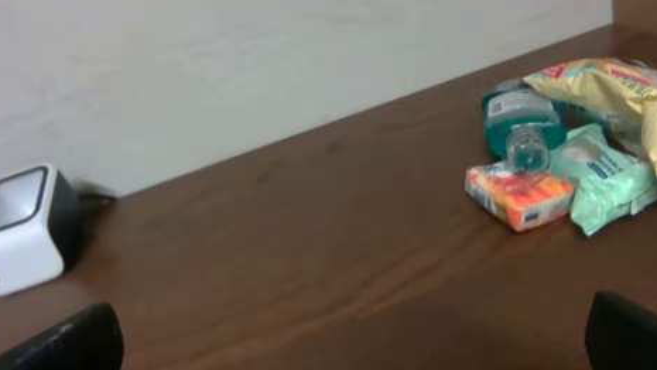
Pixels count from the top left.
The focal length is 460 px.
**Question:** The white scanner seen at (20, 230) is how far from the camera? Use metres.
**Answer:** 0.454

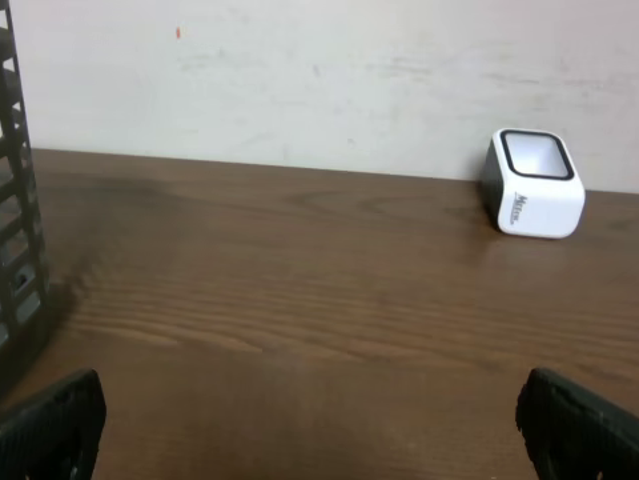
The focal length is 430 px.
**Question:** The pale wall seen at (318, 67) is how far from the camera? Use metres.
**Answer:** 0.541

